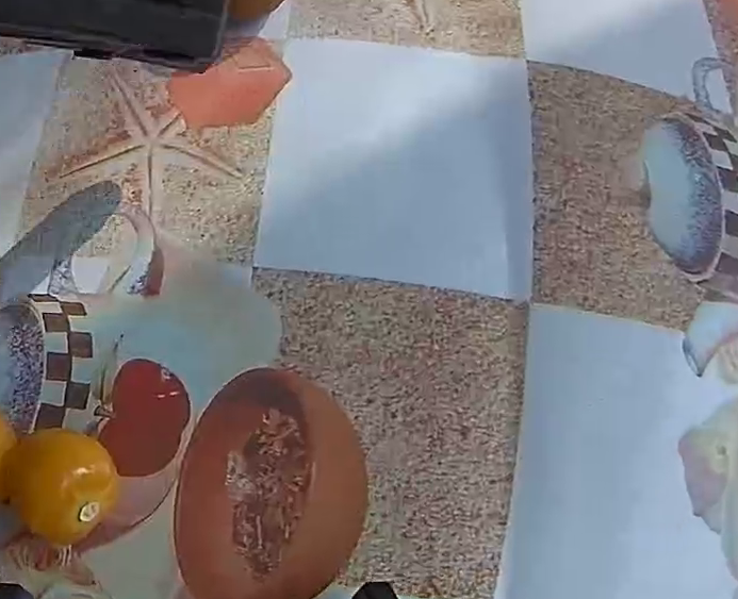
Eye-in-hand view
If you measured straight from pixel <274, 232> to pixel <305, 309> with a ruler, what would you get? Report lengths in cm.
2.0 centimetres
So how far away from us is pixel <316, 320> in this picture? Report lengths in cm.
14.3 centimetres
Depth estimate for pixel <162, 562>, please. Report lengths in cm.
12.7 centimetres
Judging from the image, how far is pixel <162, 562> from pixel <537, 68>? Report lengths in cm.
15.2 centimetres
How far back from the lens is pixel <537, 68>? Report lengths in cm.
16.2 centimetres
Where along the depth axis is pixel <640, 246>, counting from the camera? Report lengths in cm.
14.9 centimetres
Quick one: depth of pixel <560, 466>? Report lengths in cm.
13.5 centimetres
